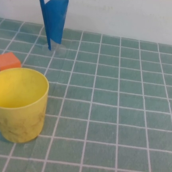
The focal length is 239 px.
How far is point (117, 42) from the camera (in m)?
0.511
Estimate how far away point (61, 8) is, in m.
0.392
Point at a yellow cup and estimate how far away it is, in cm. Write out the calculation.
Position in the image: (17, 103)
Opposite edges: (18, 67), (18, 142)
Apparent size = 142 - 67 = 75 px
Actual size ~ 9.3 cm
Distance = focal length * actual size / apparent size = 239 * 9.3 / 75 = 29.6 cm
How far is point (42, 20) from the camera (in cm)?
50.5
